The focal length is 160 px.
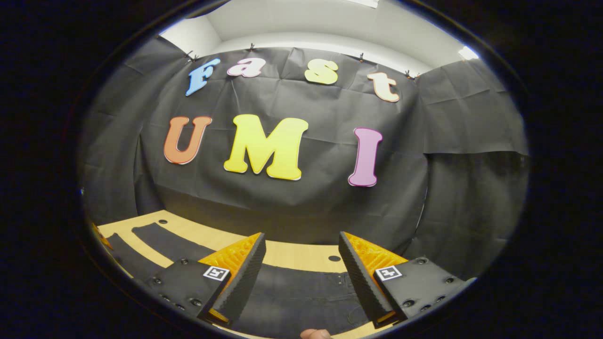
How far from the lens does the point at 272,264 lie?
1.513 feet

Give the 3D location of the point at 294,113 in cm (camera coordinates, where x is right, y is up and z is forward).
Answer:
(-3.9, 32.7, 67.1)

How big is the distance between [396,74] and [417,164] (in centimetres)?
88.3

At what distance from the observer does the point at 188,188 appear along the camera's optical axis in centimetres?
60.9

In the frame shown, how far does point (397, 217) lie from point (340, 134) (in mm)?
602

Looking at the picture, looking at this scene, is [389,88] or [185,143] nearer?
[185,143]

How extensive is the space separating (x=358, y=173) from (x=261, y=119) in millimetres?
542

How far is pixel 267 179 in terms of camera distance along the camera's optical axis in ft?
2.144

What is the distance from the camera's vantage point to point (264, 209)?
657mm

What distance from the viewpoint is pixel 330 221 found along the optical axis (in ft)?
2.256

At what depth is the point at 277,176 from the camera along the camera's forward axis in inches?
25.47

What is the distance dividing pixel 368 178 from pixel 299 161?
34.9 cm

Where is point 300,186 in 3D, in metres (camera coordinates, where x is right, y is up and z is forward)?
(-0.009, -0.063, 0.660)

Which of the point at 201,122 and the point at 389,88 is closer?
the point at 201,122

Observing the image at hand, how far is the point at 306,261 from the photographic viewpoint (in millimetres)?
519

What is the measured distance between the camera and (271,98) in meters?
0.658

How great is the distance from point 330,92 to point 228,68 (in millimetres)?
662

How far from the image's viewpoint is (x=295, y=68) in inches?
27.07

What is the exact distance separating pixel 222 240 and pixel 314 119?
78.7cm

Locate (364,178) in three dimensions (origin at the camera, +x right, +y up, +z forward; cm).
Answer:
(29.8, -2.5, 69.3)
